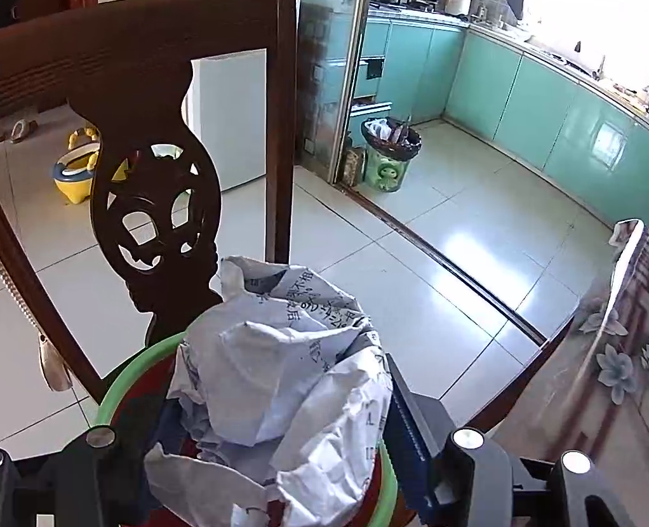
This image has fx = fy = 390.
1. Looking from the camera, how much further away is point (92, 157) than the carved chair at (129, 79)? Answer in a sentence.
Behind the carved chair at (129, 79), at a greater camera distance, sits point (92, 157), by 3.4 ft.
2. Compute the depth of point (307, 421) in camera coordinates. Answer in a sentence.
Measured from the camera, point (307, 421) is 0.3 ft away.
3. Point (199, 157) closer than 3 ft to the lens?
yes
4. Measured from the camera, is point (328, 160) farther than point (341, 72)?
yes
